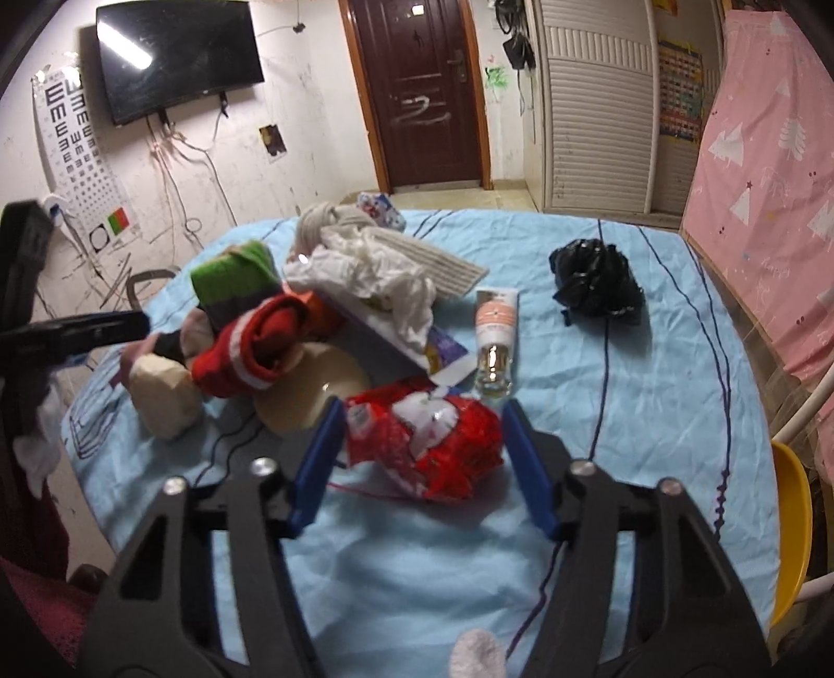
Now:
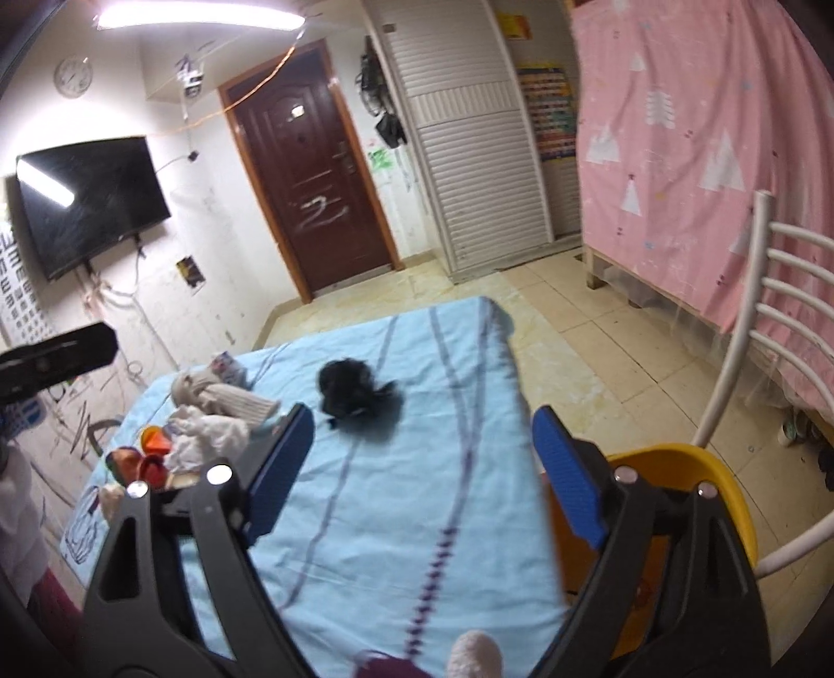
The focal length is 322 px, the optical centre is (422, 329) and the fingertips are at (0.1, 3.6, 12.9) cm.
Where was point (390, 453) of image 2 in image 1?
[653, 372]
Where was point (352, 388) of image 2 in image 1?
[619, 279]
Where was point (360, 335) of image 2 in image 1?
[565, 226]
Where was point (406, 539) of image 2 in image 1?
[693, 480]
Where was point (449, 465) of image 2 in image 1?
[709, 400]
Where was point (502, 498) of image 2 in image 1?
[755, 444]
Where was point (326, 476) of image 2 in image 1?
[577, 385]
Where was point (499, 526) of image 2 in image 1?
[756, 472]
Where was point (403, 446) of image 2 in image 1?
[663, 367]
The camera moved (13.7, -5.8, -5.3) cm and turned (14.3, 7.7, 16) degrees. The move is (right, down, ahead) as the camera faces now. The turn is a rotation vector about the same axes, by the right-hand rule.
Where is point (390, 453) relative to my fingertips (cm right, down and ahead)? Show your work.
In image 1: (653, 372)
Lens distortion: too large to triangulate
Depth by eye ≈ 20.6 cm
Right of the camera ≈ -2.1 cm
Down from the camera ≈ 8.5 cm
Offset = (right, down, depth) − fingertips = (-2.1, 8.5, 20.6) − (0.1, 3.6, 12.9) = (-2.2, 4.9, 7.7) cm
Between the fingers? no
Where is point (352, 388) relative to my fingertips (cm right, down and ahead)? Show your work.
In image 1: (619, 279)
Lens distortion: too large to triangulate
Depth by eye ≈ 23.2 cm
Right of the camera ≈ -5.2 cm
Down from the camera ≈ 4.4 cm
Offset = (right, down, depth) − fingertips = (-5.2, 4.4, 23.2) − (0.1, 3.6, 12.9) = (-5.3, 0.8, 10.3) cm
Between the fingers? no
